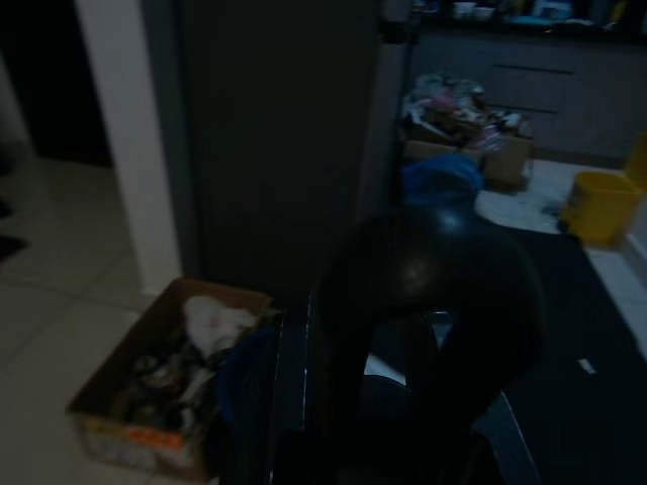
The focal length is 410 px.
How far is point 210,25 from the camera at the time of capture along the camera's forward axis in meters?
0.92

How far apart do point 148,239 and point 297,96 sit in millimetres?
595

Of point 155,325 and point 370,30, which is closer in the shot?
point 370,30

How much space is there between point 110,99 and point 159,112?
0.12m

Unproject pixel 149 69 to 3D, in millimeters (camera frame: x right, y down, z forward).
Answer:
(-390, -379, 912)

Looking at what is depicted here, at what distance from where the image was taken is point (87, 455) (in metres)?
0.93

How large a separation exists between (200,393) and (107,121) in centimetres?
68.7

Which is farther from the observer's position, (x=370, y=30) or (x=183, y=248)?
(x=183, y=248)

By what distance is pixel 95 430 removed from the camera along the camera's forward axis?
0.84 m

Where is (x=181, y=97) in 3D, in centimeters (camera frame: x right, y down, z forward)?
(-35.8, -35.6, 102.6)

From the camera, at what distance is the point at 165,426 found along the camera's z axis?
90.3cm

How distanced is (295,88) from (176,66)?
30.0 centimetres

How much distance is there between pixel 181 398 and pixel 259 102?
0.71 metres

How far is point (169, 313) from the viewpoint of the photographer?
1.18 metres

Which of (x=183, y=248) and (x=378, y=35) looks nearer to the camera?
(x=378, y=35)

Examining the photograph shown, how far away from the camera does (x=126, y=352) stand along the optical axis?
101.0 centimetres

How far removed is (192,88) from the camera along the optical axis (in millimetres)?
1004

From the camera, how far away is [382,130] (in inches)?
40.34

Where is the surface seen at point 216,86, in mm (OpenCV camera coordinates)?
(-258, -367, 982)

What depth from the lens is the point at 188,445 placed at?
79.5cm

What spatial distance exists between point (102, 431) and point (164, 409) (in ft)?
0.42
